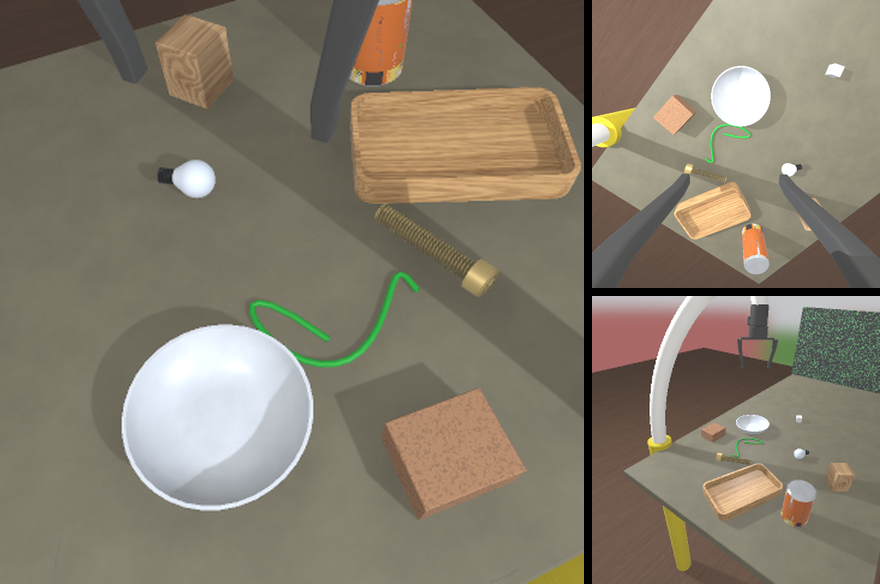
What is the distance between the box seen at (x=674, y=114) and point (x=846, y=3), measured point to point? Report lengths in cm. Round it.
49 cm
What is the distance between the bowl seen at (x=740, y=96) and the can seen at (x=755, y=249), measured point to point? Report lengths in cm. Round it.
44 cm
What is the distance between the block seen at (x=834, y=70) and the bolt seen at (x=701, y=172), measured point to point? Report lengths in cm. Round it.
45 cm
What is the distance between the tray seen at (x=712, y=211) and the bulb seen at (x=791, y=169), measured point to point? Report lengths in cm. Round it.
30 cm
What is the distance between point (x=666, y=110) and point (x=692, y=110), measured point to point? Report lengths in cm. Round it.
7 cm
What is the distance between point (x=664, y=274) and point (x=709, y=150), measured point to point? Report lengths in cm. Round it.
248 cm
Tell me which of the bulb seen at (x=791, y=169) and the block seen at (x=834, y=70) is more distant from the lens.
the bulb
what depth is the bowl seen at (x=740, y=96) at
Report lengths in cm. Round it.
39 cm
